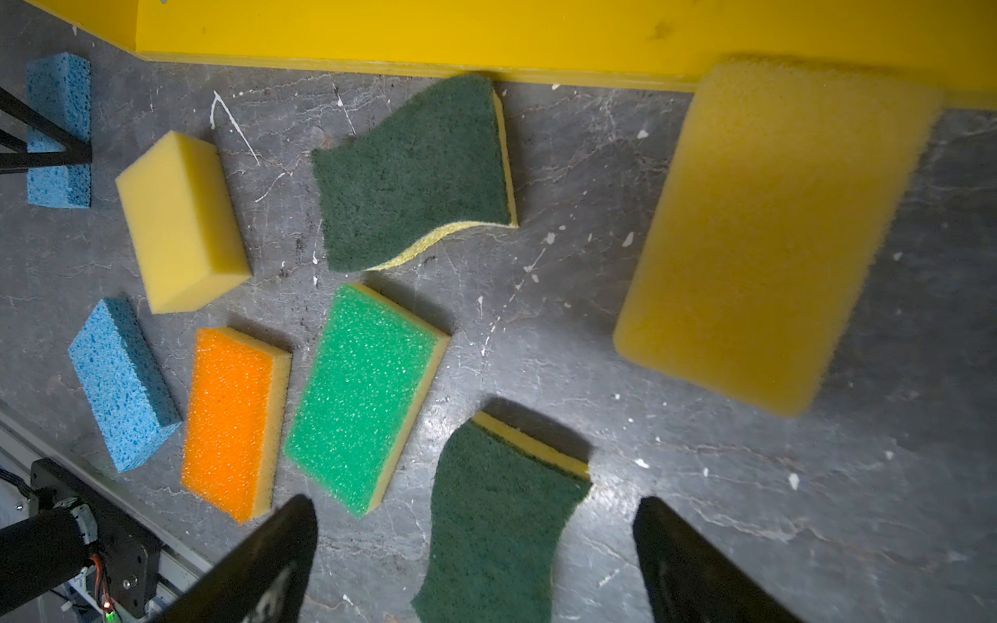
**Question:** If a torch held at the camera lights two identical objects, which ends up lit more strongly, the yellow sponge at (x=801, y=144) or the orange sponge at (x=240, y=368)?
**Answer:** the yellow sponge

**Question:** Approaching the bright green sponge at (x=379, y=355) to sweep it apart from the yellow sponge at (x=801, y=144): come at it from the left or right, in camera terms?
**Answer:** right

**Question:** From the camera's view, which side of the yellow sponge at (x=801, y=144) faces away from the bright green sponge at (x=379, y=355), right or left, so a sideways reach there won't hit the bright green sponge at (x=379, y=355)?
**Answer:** right

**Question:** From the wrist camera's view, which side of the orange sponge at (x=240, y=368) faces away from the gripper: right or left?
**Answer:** left

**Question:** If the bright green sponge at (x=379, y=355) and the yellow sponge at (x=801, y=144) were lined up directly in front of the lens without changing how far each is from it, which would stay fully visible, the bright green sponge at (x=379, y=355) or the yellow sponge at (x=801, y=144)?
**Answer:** the yellow sponge

